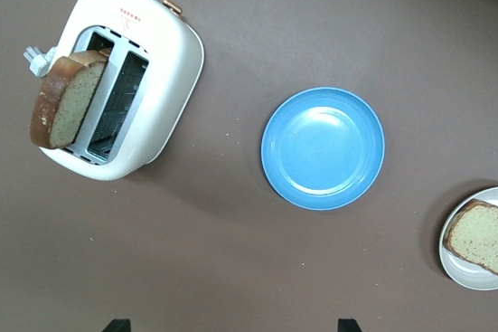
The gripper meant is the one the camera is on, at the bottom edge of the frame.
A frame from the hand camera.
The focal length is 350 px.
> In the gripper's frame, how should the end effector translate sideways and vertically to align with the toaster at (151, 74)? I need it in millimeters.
110 millimeters left, 176 millimeters up
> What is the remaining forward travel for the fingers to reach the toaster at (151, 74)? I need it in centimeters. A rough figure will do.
24 centimeters
